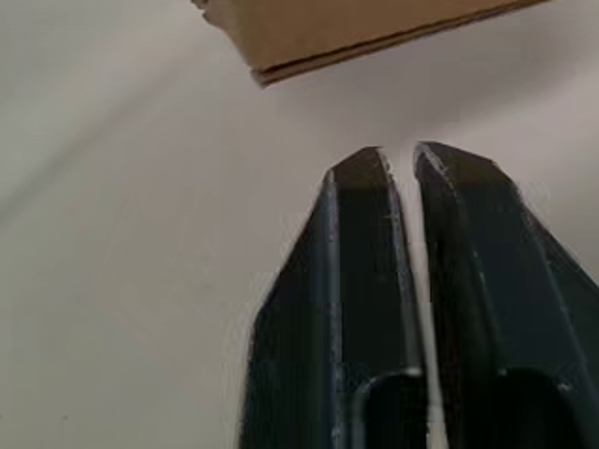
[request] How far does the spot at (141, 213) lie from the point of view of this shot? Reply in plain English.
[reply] The range from the camera to the spot at (141, 213) is 7.6 inches.
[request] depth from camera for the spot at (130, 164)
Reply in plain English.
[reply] The camera sees the spot at (130, 164) at a depth of 8.1 inches.
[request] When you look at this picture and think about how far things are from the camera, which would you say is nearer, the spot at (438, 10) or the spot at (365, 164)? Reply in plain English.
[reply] Looking at the spot at (438, 10) and the spot at (365, 164), what sits nearer the lens is the spot at (365, 164).
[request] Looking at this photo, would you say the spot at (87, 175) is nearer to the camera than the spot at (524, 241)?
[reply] no
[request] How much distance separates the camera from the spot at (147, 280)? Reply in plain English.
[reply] From the lens, the spot at (147, 280) is about 7.1 inches away.
